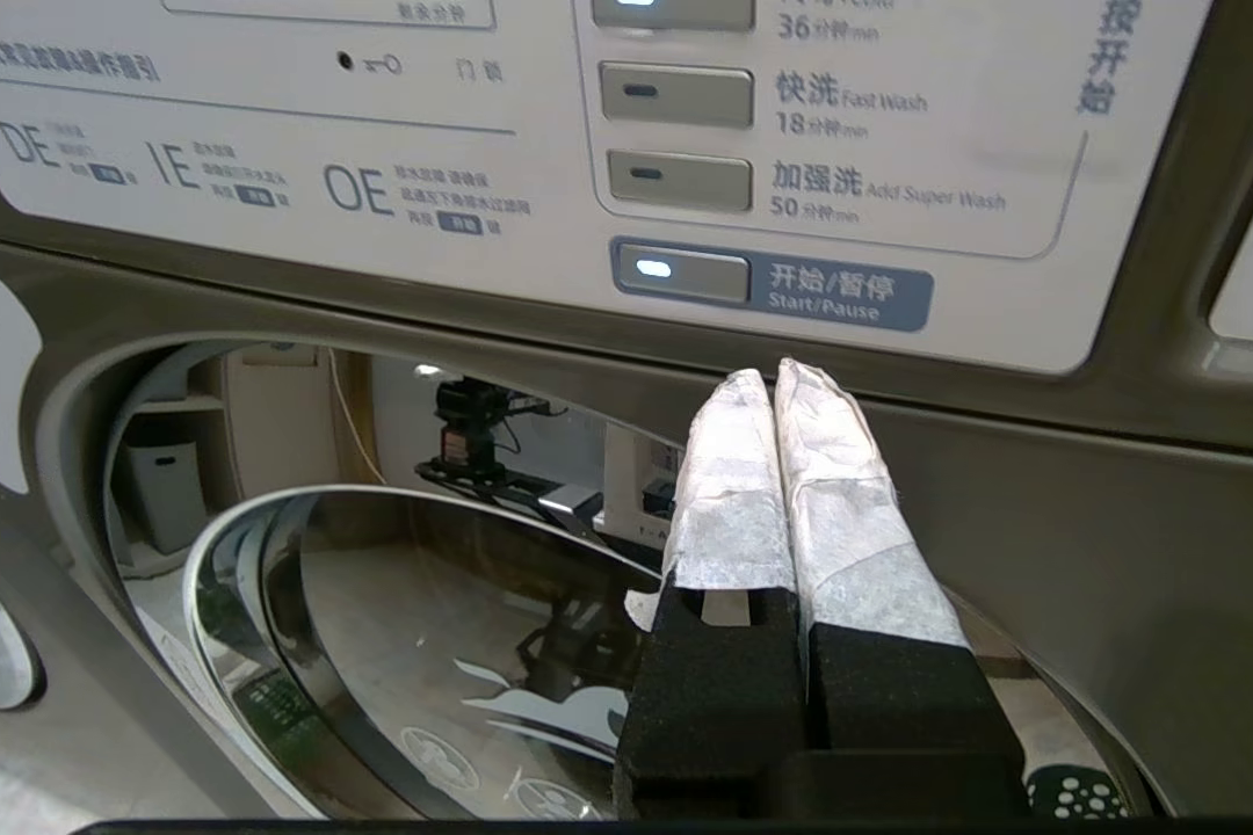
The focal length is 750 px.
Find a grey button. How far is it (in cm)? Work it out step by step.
Position in the image: (693, 181)
Edges: (610, 173), (751, 186)
Size in the image = sqrt((751 - 610)^2 + (186 - 173)^2) = 142 px
Physical size: about 2.9 cm
Distance from the camera = focal length * physical size / size in the image = 750 * 2.9 / 142 = 15.3 cm
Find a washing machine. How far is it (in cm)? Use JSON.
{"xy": [363, 224], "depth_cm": 17.6}
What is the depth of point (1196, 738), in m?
0.210
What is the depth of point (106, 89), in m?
0.172
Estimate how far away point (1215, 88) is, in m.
0.117
